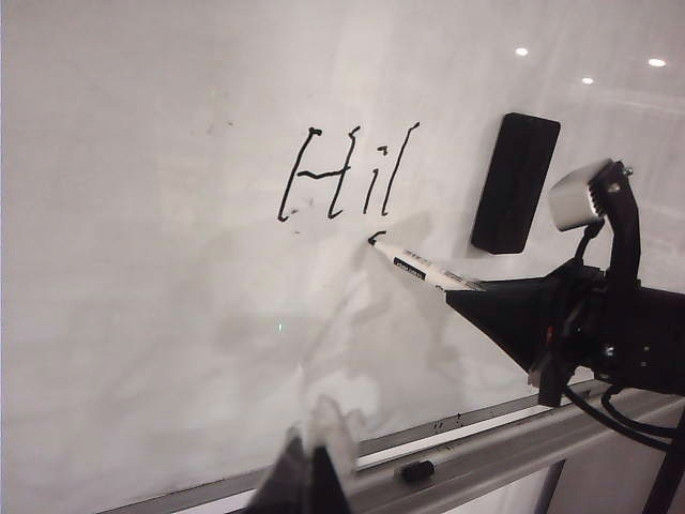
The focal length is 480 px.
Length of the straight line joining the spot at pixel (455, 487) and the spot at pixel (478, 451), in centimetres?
About 8.1 cm apart.
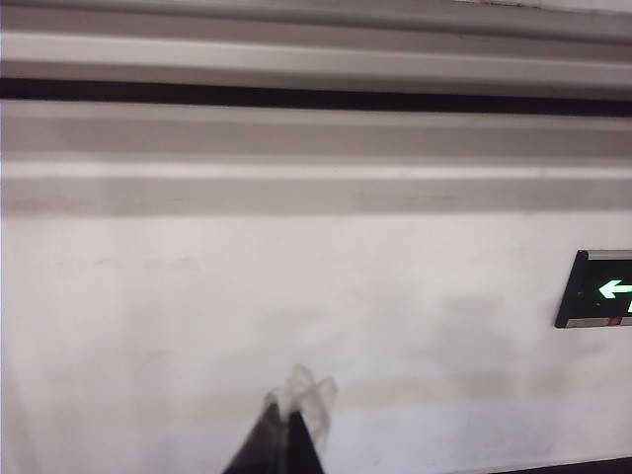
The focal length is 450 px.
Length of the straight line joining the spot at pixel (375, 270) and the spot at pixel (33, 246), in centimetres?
About 31.6 cm apart.
